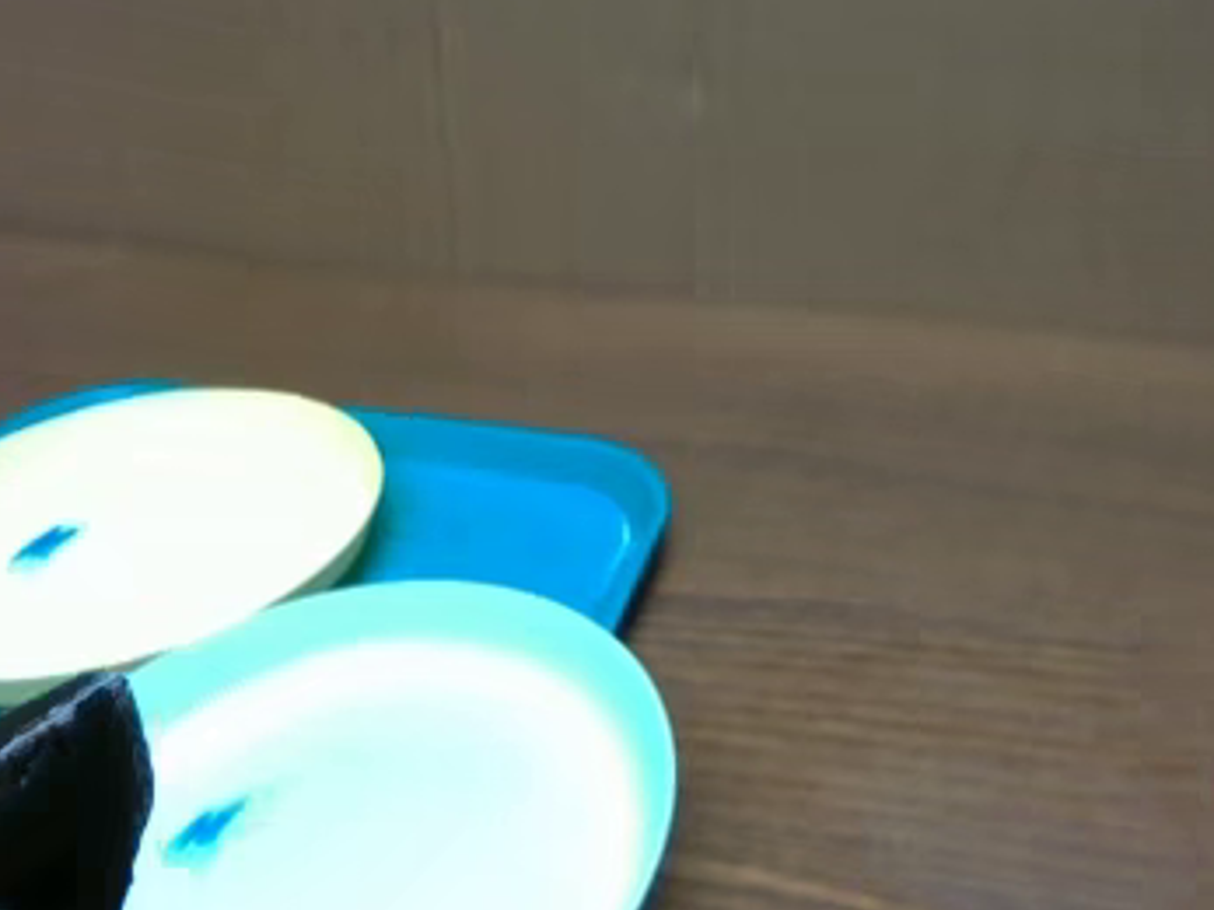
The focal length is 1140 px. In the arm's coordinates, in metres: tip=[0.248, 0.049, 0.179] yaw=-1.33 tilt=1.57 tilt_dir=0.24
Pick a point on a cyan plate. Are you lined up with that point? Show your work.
Cyan plate: pixel (397, 740)
Where the gripper would land if lowered vertically: below the image
Offset right in the image ~ -0.089 m
Offset up in the image ~ 0.183 m
Image right, in the arm's axes = (cos(yaw), sin(yaw)) = (cos(-1.33), sin(-1.33)) = (0.238, -0.971)
Image up, in the arm's axes = (-sin(yaw), cos(yaw)) = (0.971, 0.238)
Move = offset right * image right + offset up * image up = -0.089 * (0.238, -0.971) + 0.183 * (0.971, 0.238) = (0.157, 0.130) m
New position = tip + move = (0.248, 0.049) + (0.157, 0.130) = (0.405, 0.179) m
Length of the move = sqrt(0.157**2 + 0.130**2) = 0.204 m
Lined up (within 0.02 m)? 0.204 >= 0.02, so no
